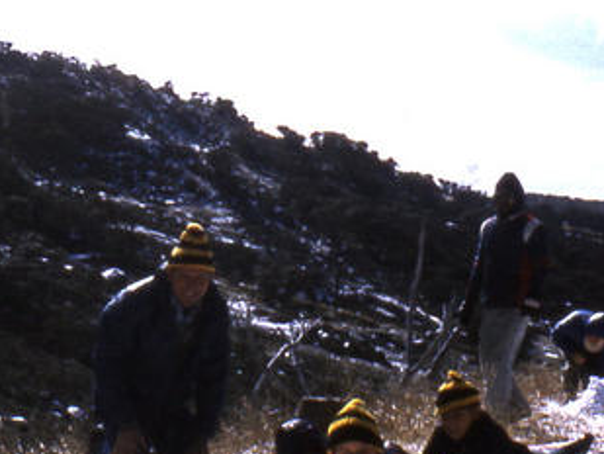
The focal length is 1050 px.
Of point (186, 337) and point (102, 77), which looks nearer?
point (186, 337)

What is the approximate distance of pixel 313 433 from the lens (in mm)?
6042

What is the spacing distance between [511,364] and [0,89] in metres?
47.3

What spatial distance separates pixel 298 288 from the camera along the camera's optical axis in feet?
118

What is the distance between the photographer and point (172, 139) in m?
55.3

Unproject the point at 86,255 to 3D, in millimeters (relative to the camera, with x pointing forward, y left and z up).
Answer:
(34990, 7093, -949)

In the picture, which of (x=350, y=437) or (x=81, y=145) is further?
(x=81, y=145)

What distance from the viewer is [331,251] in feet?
141

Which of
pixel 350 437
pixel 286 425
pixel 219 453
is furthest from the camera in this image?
pixel 219 453

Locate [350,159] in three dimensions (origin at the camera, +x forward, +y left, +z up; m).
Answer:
(57.87, -2.71, 3.70)

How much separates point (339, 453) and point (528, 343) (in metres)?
19.2

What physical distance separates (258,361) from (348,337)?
5.52m

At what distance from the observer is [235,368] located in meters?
23.1

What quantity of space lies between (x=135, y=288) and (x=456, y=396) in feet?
6.64

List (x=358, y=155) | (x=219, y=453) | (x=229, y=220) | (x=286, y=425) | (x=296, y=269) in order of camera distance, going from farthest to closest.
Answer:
(x=358, y=155) → (x=229, y=220) → (x=296, y=269) → (x=219, y=453) → (x=286, y=425)

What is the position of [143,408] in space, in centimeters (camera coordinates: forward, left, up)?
(641, 96, -110)

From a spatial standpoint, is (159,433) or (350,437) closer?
(350,437)

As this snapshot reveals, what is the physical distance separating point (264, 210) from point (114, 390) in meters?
42.8

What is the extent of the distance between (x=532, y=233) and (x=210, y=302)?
2.92 meters

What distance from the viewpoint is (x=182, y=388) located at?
649 cm

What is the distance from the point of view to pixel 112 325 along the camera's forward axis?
6242 millimetres

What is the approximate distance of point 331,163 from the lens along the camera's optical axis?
57.4 m

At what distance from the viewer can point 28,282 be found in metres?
30.1
